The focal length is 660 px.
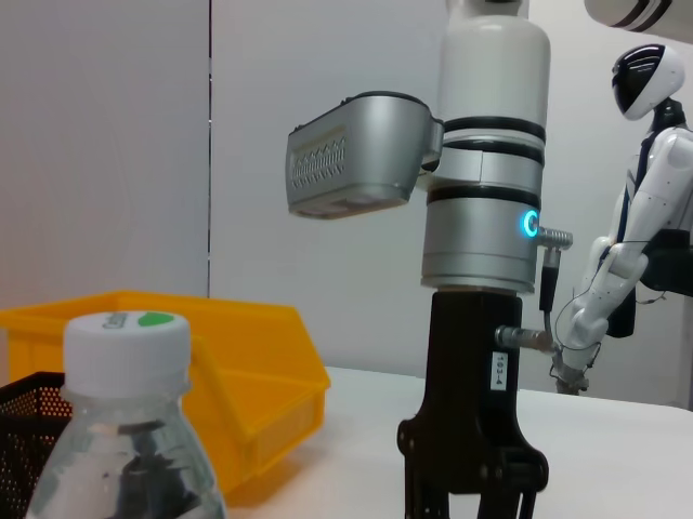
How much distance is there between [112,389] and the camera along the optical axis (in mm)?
165

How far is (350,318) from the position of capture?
2.776 ft

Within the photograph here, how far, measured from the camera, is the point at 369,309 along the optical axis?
2.751 feet

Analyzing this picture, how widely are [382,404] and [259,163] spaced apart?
14.04 inches

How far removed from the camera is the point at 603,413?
68.6 cm

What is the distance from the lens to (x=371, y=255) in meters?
0.831

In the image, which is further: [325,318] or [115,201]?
[325,318]

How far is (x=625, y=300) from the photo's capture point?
6.374 feet

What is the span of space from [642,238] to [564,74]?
0.869 meters

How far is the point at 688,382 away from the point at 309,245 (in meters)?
1.616

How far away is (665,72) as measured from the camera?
1816mm

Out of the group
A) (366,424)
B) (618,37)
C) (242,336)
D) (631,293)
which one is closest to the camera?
(242,336)

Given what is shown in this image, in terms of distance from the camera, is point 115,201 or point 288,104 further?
point 288,104

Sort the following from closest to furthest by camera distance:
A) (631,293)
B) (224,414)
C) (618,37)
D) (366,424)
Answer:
(224,414), (366,424), (631,293), (618,37)

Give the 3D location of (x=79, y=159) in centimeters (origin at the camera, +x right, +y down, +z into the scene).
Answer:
(-25.0, -10.0, 64.1)

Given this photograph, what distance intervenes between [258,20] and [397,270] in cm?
36.3

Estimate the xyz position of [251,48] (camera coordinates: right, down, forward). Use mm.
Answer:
(-111, -273, 844)

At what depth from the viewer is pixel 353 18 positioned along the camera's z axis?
0.808m

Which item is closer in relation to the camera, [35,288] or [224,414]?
[224,414]

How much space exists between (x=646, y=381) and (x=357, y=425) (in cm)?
214.9

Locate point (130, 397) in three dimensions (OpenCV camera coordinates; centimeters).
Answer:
(-5.2, 3.4, 16.6)

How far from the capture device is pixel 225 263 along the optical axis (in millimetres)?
882

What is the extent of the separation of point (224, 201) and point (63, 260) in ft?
0.923
